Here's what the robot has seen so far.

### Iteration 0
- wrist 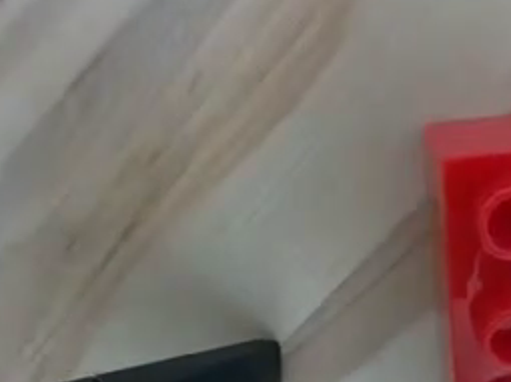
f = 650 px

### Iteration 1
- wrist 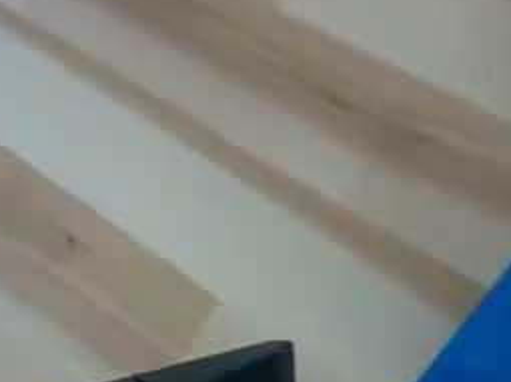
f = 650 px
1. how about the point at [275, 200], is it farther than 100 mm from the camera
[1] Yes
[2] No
[1] Yes
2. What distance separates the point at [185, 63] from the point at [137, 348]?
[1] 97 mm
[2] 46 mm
[1] 97 mm
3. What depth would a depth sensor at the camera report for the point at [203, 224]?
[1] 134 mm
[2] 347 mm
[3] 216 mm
[3] 216 mm
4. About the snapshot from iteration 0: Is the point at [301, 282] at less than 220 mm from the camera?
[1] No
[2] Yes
[2] Yes
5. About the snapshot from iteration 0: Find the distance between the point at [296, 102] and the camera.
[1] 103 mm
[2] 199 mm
[1] 103 mm
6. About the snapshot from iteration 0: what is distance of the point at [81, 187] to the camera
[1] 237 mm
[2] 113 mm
[2] 113 mm
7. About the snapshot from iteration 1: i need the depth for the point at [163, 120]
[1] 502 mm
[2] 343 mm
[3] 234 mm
[3] 234 mm
